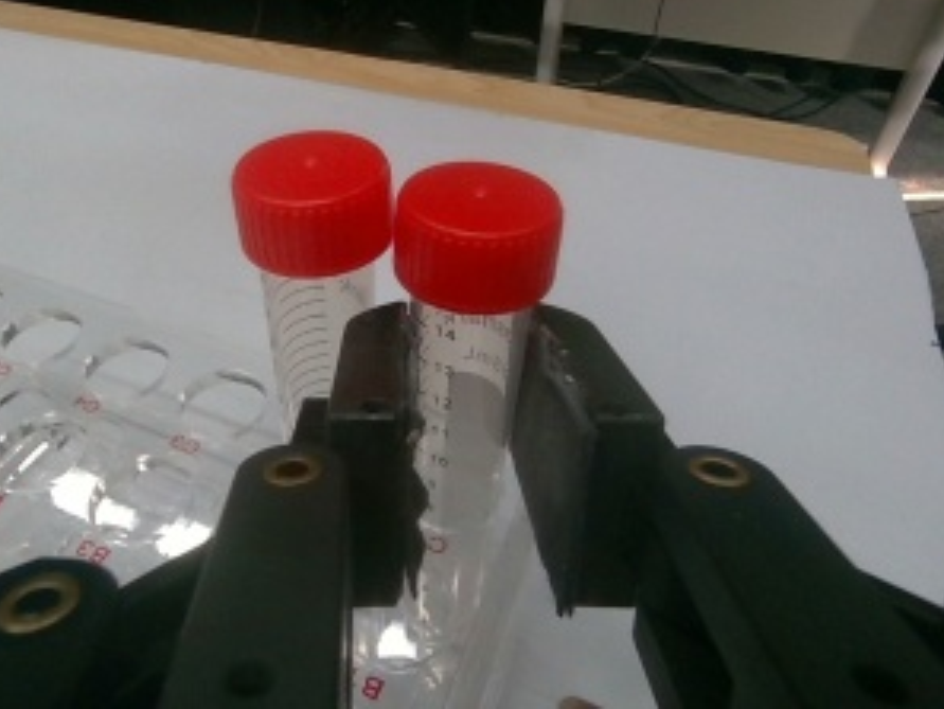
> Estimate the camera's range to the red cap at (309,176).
It's roughly 7.2cm from the lens.
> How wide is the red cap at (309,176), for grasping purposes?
About 1.6cm across.
